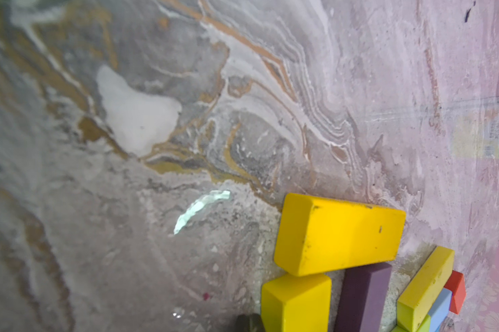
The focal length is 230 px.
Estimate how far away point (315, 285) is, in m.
0.100
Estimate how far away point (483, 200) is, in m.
0.330
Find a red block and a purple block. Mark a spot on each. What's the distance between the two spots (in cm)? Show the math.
Red block: pixel (456, 281), depth ≈ 26.6 cm
Purple block: pixel (365, 282), depth ≈ 12.8 cm
Difference across the image ≈ 18.3 cm
Depth difference = 26.6 - 12.8 = 13.8 cm
Distance = √(difference across the image² + depth difference²) = √(18.3² + 13.8²) = 22.9 cm
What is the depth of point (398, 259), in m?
0.185
